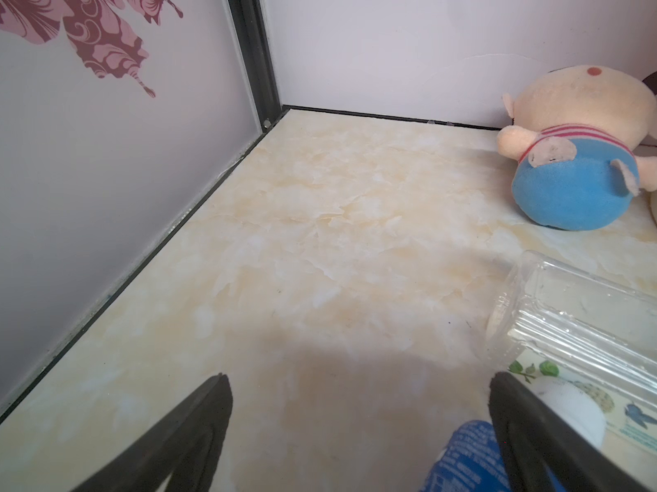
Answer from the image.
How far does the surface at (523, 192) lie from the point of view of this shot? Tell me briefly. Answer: I'd estimate 21.7 centimeters.
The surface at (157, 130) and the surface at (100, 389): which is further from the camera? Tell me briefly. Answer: The surface at (157, 130) is further away.
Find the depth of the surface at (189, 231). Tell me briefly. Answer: Looks like 27.1 centimeters.
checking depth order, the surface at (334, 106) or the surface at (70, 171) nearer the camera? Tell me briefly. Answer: It looks like the surface at (70, 171) is nearer.
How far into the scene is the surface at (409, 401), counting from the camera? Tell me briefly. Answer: Somewhere near 16.2 centimeters.
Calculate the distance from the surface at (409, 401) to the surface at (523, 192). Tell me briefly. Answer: Close to 18.4 centimeters.
